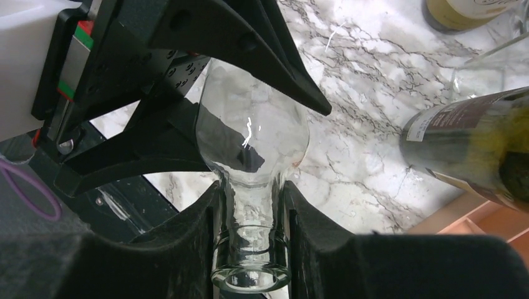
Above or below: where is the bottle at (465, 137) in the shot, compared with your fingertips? above
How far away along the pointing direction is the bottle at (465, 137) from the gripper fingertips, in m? approximately 0.04 metres
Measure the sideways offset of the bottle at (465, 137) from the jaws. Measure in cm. right: 13 centimetres
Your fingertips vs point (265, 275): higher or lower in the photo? higher
